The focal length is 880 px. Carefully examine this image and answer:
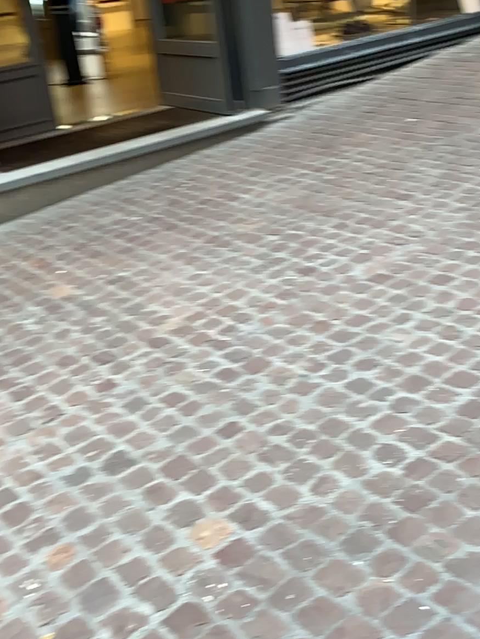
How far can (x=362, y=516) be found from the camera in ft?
7.38

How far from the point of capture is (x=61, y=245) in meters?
4.62

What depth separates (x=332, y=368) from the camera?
9.73ft

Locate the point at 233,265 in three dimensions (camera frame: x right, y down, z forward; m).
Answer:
(-0.03, -0.24, 3.96)

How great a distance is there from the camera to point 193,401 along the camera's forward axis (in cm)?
294

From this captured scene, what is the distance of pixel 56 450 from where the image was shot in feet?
9.23

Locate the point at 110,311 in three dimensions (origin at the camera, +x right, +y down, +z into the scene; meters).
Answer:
(-0.55, -0.03, 3.75)

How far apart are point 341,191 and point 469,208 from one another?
2.47 ft

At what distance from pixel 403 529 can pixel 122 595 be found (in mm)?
709

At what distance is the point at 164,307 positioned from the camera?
3690 mm

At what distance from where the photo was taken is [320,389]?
112 inches

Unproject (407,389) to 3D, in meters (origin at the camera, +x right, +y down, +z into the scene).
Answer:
(0.53, 0.22, 2.76)

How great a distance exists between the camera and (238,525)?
7.60ft

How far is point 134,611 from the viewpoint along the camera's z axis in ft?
6.85
